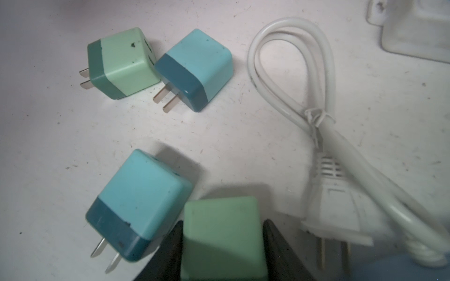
<question>Is the blue plug at x=133, y=213 neither right of the centre nor in the exact middle of the photo?</question>
<answer>Yes</answer>
<question>Suppose the right side of the image were blacked out. Would the blue plug at x=133, y=213 be hidden?</question>
<answer>No</answer>
